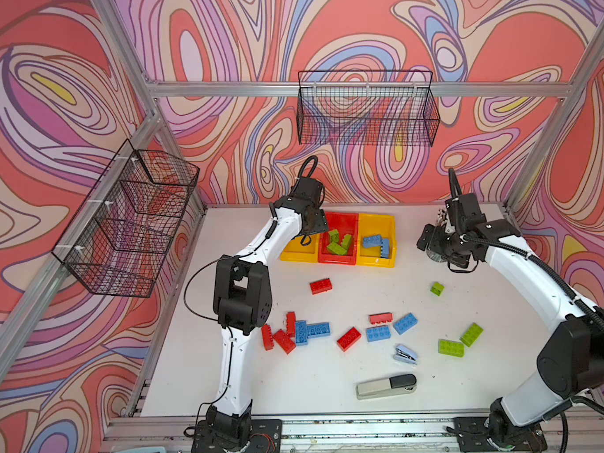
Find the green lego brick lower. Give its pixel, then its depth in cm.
(454, 349), 86.7 cm
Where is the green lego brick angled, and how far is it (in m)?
(473, 332), 0.895 m
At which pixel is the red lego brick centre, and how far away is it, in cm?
(351, 336), 89.3 cm
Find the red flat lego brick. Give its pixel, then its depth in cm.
(377, 318), 92.5 cm
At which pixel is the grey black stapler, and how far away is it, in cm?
(405, 383), 78.0 cm
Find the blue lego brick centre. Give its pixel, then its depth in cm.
(378, 333), 90.2 cm
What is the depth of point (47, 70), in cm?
62.7
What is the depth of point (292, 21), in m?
0.83
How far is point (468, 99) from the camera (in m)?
0.99
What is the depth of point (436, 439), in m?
0.76
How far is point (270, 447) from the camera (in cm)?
72.4
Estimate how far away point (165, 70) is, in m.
0.90
